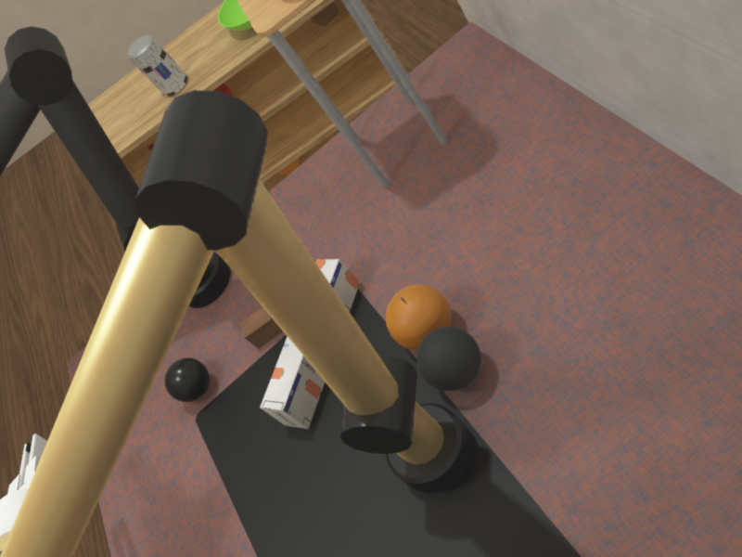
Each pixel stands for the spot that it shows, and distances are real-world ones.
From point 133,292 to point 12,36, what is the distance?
53.0 centimetres

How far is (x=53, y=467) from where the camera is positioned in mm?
527

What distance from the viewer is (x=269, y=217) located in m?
0.481

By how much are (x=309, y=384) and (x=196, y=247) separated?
18.01 inches

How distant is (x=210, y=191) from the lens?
41.9cm

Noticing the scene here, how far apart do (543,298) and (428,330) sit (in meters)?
0.128

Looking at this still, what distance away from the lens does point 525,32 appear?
0.987 m

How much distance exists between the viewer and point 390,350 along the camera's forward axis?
0.895 metres

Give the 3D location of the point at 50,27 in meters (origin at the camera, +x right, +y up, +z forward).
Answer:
(-1.321, 1.034, 3.208)

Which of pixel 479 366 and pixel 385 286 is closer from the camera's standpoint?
pixel 479 366

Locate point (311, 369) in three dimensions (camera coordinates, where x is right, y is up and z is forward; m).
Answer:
(-0.069, -0.104, 0.895)

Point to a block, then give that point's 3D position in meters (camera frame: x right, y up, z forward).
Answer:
(260, 328), at (-0.139, -0.062, 0.979)

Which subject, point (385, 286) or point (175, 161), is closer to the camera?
point (175, 161)

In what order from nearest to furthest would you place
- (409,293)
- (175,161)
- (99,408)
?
1. (175,161)
2. (99,408)
3. (409,293)

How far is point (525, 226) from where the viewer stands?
35.29 inches

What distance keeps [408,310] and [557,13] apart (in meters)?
0.365

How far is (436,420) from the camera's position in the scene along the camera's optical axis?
2.536 ft

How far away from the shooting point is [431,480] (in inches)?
29.32
